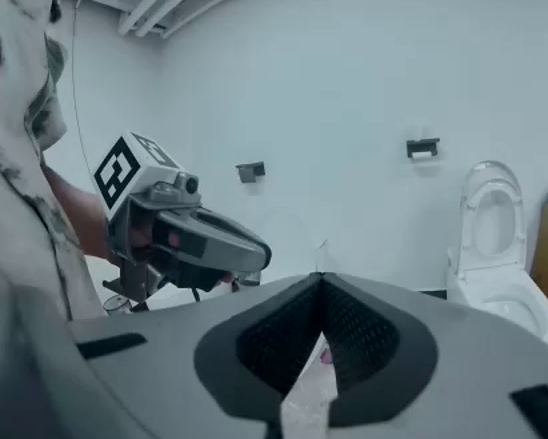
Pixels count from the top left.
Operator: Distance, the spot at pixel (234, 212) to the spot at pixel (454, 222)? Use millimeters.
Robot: 1685 mm
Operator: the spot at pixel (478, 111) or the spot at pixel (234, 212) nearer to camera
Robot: the spot at pixel (478, 111)
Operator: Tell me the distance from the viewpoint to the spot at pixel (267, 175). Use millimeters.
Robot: 1517 mm
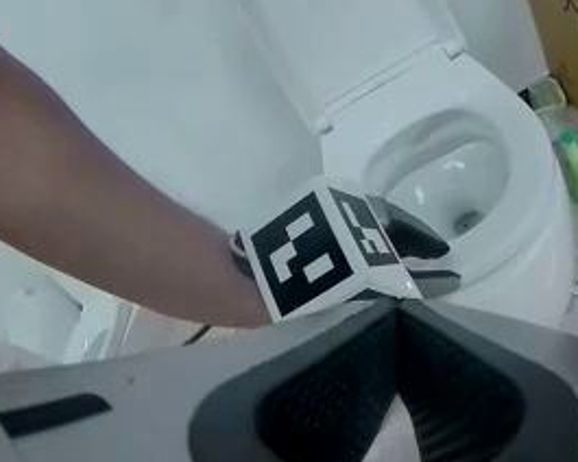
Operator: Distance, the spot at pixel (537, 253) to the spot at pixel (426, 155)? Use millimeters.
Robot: 421 mm
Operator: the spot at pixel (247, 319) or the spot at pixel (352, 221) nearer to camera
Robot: the spot at pixel (352, 221)
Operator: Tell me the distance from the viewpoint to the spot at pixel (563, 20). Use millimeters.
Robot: 546 mm
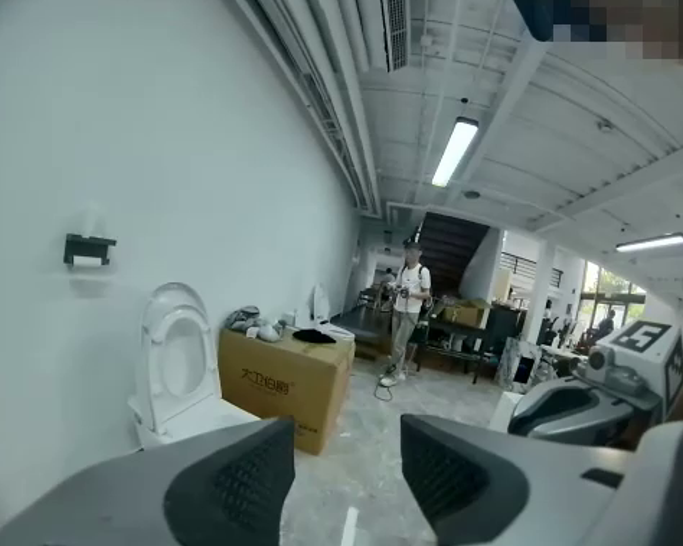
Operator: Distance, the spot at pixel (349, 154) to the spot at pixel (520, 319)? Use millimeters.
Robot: 4376 mm
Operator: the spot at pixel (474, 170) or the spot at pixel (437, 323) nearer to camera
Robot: the spot at pixel (474, 170)
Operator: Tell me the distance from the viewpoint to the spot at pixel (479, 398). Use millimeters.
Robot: 2409 mm
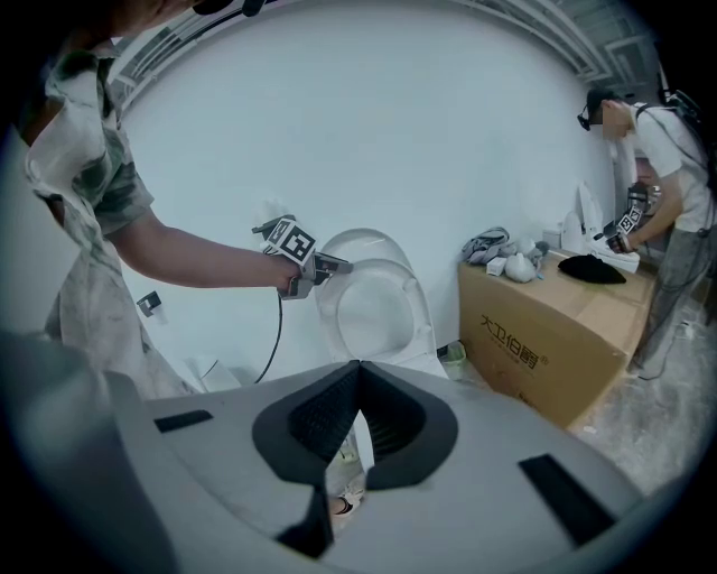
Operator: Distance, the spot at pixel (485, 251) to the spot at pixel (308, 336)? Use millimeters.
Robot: 1071 mm
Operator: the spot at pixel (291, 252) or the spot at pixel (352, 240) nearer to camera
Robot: the spot at pixel (291, 252)
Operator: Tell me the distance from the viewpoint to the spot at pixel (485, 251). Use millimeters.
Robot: 749 mm
